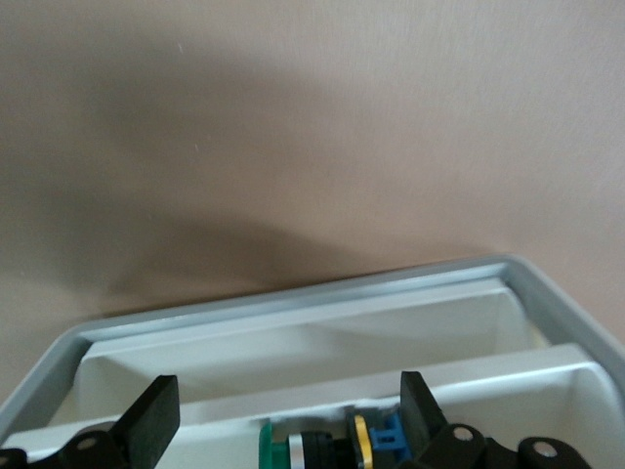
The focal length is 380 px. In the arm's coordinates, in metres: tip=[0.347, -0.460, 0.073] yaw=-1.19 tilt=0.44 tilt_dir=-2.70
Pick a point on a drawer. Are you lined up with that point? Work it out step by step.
Drawer: pixel (322, 343)
Spot straight below the gripper: (291, 381)
Error right in the image ≈ 0.016 m
Error up in the image ≈ -0.028 m, ignoring height (the point only appears above the landing spot because of the viewpoint)
Image right, in the arm's axes = (cos(yaw), sin(yaw)) = (cos(-1.19), sin(-1.19)) = (0.372, -0.928)
Image up, in the arm's axes = (-sin(yaw), cos(yaw)) = (0.928, 0.372)
Move = error right × image right + error up × image up = 0.016 × (0.372, -0.928) + (-0.028) × (0.928, 0.372) = (-0.020, -0.025) m
New position = tip + move = (0.347, -0.460) + (-0.020, -0.025) = (0.327, -0.485) m
Distance to move = √((-0.020)² + (-0.025)²) = 0.032 m
Lined up (within 0.02 m)? 0.032 ≥ 0.02, so no
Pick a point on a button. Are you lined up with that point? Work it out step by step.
Button: pixel (304, 450)
Spot straight below the gripper: (291, 381)
Error right in the image ≈ 0.005 m
Error up in the image ≈ -0.003 m
Image right, in the arm's axes = (cos(yaw), sin(yaw)) = (cos(-1.19), sin(-1.19)) = (0.372, -0.928)
Image up, in the arm's axes = (-sin(yaw), cos(yaw)) = (0.928, 0.372)
Move = error right × image right + error up × image up = 0.005 × (0.372, -0.928) + (-0.003) × (0.928, 0.372) = (-0.001, -0.006) m
New position = tip + move = (0.347, -0.460) + (-0.001, -0.006) = (0.346, -0.466) m
Distance to move = √((-0.001)² + (-0.006)²) = 0.006 m
Lined up (within 0.02 m)? 0.006 < 0.02, so yes
